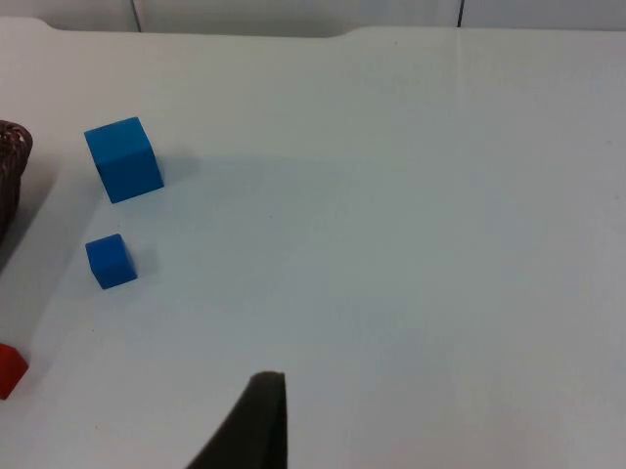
1. Tell me the width of the small blue block seen at <111, 266> in the real world. (Unit: cm)
3.0 centimeters
